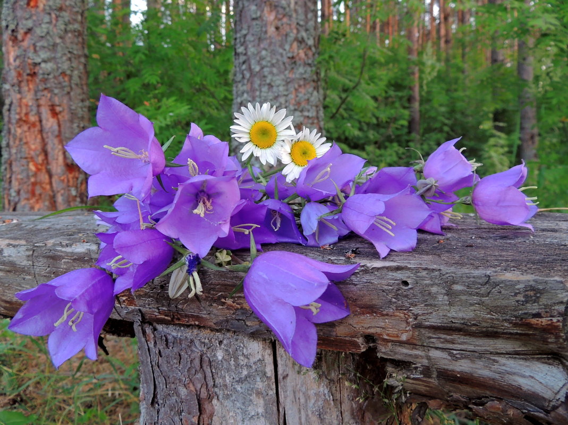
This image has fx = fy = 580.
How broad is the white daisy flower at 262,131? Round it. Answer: about 0.04 m
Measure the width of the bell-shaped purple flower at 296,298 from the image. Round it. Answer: about 0.06 m
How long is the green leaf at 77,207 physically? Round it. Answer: about 0.06 m
